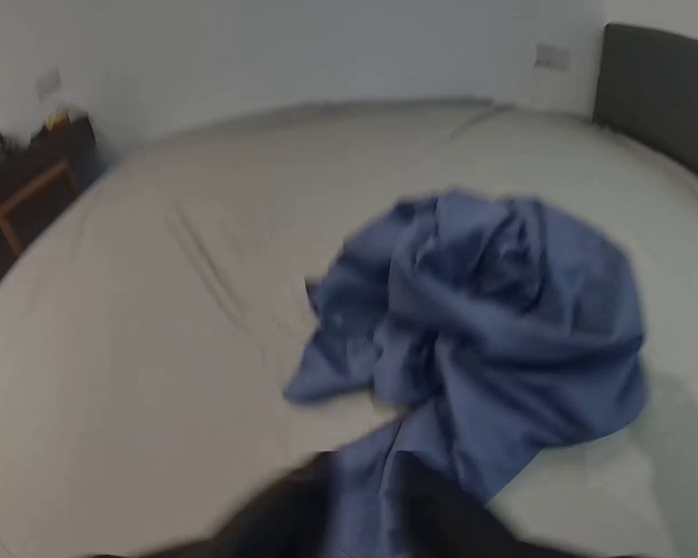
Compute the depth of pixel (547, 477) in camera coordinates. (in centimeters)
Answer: It's 16.2 cm away.
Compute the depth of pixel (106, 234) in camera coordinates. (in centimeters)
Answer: It's 51.1 cm away.
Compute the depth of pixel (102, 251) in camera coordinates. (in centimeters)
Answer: It's 46.2 cm away.
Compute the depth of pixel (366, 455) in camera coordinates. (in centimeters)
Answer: It's 18.7 cm away.
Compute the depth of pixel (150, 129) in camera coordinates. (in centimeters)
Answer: It's 114.9 cm away.
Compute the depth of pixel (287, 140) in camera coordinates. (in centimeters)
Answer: It's 78.1 cm away.
